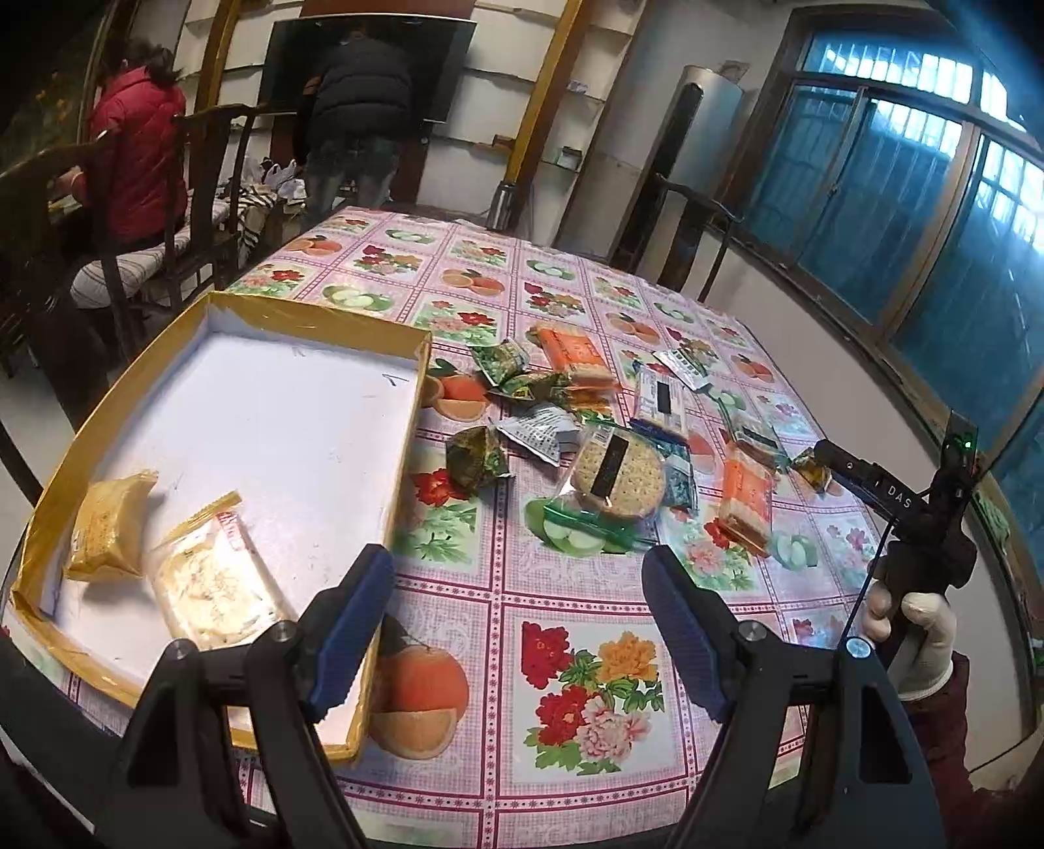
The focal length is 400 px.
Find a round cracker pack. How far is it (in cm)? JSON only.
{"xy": [618, 473], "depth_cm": 29.4}
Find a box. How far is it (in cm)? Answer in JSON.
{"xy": [291, 405], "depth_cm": 26.9}
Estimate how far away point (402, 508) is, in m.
0.25
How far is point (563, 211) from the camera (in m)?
2.06
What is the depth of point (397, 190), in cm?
202.6
